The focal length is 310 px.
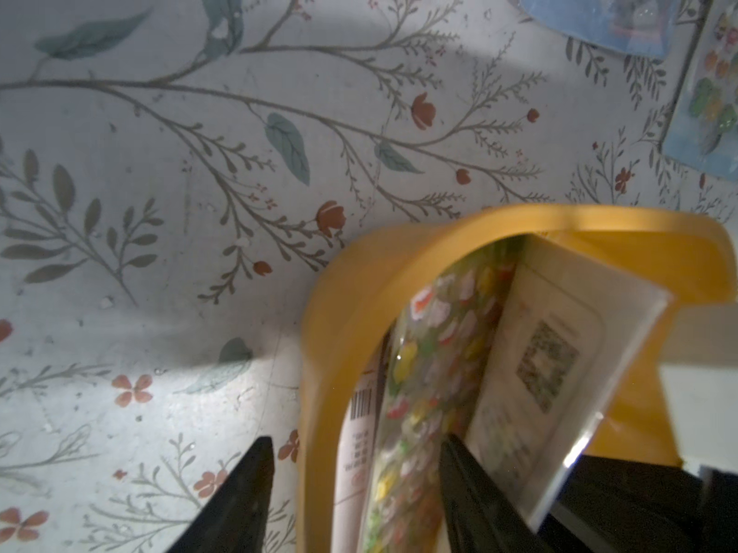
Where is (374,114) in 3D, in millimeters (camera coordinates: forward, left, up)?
(114, -2, 55)

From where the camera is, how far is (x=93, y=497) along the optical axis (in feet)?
0.343

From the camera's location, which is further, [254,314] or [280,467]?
[280,467]

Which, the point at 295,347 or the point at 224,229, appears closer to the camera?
the point at 224,229

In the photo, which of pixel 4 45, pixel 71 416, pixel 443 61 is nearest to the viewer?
pixel 4 45

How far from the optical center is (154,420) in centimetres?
10.7

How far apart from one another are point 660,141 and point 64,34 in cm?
27.0

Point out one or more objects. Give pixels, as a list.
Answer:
- tilted sheet (559, 365)

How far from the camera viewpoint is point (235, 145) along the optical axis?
9.7cm

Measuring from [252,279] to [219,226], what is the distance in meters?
0.020

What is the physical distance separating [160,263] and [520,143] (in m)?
0.153

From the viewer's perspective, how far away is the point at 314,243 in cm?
11.6

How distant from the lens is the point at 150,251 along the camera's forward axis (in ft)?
0.310

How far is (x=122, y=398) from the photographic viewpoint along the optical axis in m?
0.101

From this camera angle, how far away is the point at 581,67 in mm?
148

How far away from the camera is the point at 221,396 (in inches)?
4.52

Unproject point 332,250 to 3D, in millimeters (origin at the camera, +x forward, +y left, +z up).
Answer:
(120, 14, 9)

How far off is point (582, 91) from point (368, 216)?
0.122m
